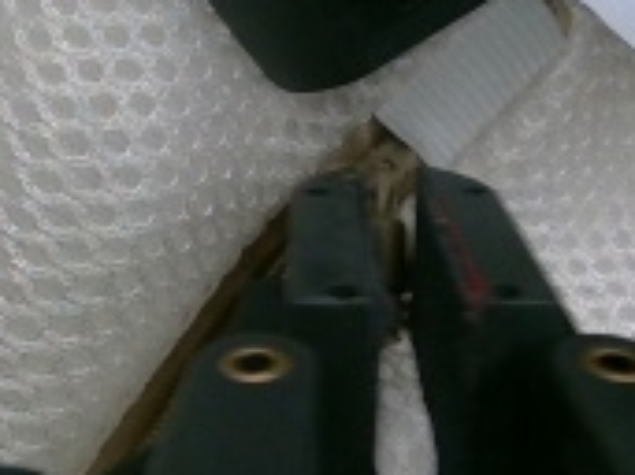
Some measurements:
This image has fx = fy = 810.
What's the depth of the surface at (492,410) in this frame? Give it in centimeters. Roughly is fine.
7 cm
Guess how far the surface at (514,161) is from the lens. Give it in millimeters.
124 mm
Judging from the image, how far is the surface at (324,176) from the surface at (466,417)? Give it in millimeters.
45 mm
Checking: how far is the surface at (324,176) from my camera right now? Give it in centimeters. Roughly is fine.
11 cm
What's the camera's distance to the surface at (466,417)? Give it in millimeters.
76 mm
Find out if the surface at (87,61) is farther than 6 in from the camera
no
